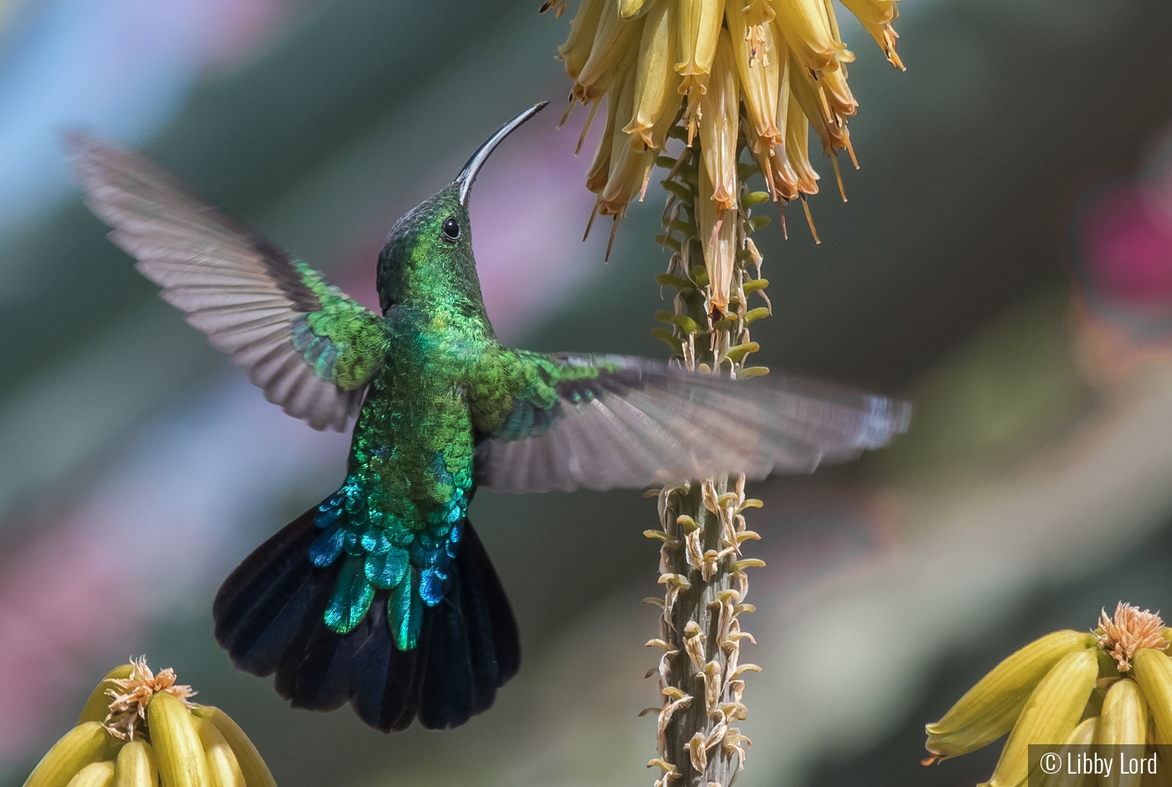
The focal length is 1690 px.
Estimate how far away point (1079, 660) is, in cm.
19.4
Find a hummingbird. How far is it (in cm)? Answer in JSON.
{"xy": [430, 436], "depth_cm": 24.9}
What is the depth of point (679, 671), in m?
0.208
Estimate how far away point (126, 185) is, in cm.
23.4
